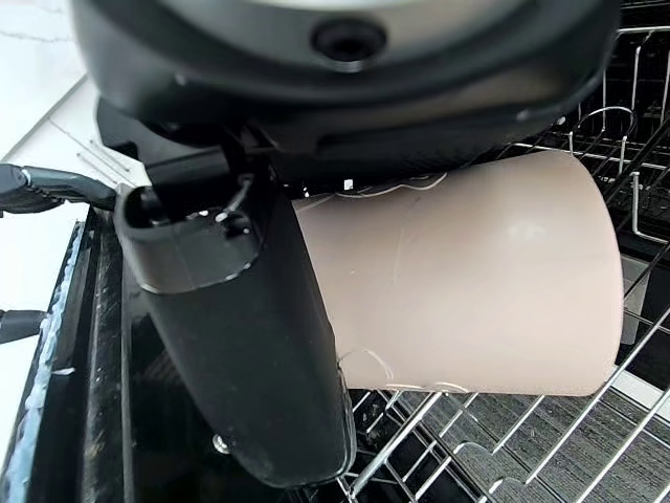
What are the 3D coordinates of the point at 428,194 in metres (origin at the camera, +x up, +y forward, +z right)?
(0.019, 0.089, 0.027)

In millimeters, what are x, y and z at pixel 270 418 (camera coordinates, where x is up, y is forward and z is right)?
(-35, 70, -14)

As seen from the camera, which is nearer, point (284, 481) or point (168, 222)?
point (168, 222)

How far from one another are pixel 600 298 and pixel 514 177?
37mm

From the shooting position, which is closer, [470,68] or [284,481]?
[470,68]

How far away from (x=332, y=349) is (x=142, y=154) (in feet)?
0.191

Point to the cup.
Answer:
(471,272)

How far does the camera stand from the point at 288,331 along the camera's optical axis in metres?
0.063

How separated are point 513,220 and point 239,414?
8.1 centimetres

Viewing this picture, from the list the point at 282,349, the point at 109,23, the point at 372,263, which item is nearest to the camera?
the point at 109,23

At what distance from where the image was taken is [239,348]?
6.0 centimetres

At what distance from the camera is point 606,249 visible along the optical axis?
0.077m

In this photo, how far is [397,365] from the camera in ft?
0.308

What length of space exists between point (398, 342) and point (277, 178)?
0.183 ft

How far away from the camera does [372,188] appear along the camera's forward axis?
0.093 metres

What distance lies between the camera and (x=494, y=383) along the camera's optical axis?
95 millimetres

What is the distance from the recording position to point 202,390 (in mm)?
65

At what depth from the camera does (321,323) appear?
7.5cm
